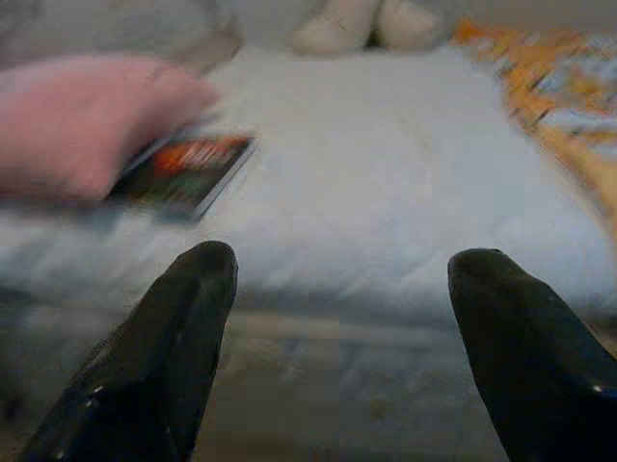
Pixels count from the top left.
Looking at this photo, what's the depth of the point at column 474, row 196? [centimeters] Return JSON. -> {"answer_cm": 48.0}
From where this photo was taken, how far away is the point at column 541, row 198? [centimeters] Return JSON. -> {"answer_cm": 46.7}
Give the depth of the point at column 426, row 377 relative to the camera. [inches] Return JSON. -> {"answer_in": 17.1}
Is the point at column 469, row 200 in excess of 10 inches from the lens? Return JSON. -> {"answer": true}
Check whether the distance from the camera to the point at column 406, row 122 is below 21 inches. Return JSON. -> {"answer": false}
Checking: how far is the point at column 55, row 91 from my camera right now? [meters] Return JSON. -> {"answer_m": 0.488}
